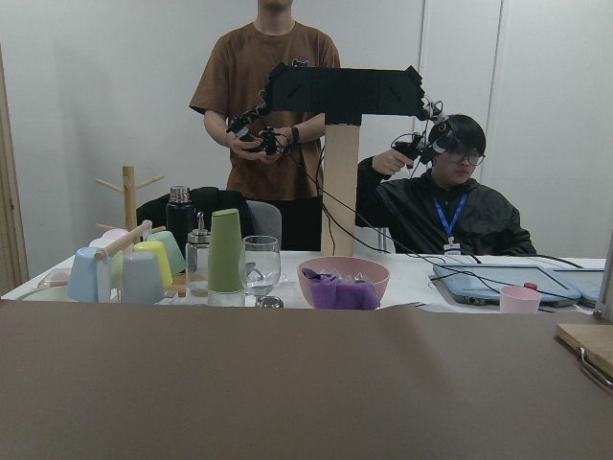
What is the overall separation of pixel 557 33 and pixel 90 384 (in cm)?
286.3

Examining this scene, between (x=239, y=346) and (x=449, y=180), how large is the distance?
1255 mm

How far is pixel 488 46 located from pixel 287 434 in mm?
2595

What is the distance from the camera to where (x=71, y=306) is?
2.297 ft

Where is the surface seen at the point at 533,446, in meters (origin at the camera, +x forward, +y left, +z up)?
(0.427, -0.217, -0.206)

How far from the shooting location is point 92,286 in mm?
776

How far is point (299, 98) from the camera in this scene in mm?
1227

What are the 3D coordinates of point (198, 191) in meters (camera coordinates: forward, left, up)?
(1.501, 0.365, 0.139)

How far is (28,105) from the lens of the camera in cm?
241.9

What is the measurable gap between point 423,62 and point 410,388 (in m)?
2.332

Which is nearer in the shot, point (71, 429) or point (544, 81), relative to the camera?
point (71, 429)

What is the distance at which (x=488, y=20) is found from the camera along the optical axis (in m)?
2.443

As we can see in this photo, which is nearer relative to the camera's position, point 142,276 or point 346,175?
point 142,276

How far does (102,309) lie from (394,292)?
0.666m

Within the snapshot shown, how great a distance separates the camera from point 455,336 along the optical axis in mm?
645

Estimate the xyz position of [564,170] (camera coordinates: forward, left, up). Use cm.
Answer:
(263.4, -152.6, 37.0)

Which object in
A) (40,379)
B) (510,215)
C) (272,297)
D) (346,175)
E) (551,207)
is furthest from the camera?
(551,207)

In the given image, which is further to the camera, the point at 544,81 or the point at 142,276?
the point at 544,81

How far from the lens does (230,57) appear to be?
156.7cm

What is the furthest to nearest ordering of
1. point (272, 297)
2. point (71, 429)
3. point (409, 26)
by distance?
point (409, 26) > point (272, 297) > point (71, 429)

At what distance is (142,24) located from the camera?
2376 millimetres

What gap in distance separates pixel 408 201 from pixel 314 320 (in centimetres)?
112.0

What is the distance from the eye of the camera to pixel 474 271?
3.848 feet
